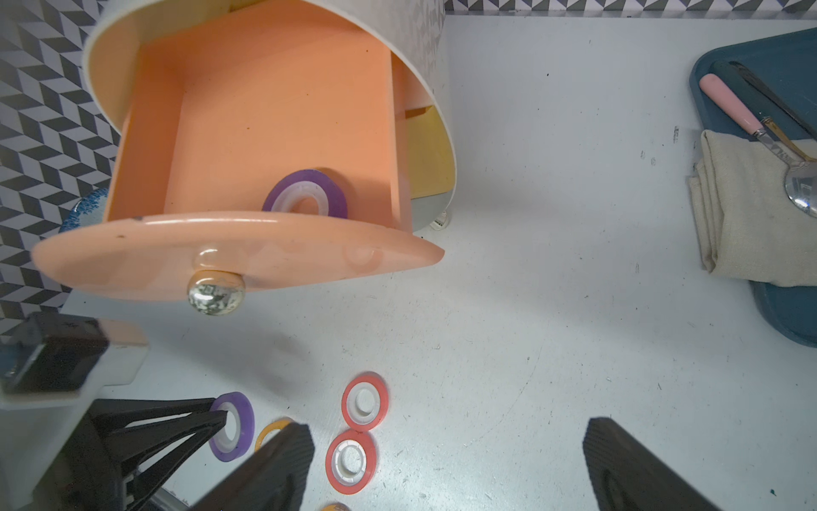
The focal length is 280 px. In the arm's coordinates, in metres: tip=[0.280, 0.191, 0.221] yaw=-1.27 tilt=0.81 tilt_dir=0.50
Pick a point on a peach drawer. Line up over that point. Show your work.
Peach drawer: pixel (221, 247)
Spot straight below the gripper: (473, 388)
Gap right in the image ≈ -0.082 m
Gap up in the image ≈ 0.058 m
Image right, in the arm's axes = (cos(yaw), sin(yaw)) = (cos(-1.27), sin(-1.27)) = (0.296, -0.955)
Image up, in the arm's axes = (-sin(yaw), cos(yaw)) = (0.955, 0.296)
Move = gap right × image right + gap up × image up = -0.082 × (0.296, -0.955) + 0.058 × (0.955, 0.296) = (0.031, 0.095) m
Target = tip + move = (0.280, 0.191) + (0.031, 0.095) = (0.311, 0.286) m
Length of the move = √(0.031² + 0.095²) = 0.100 m
Lined up before moving (within 0.02 m)? 0.100 ≥ 0.02, so no
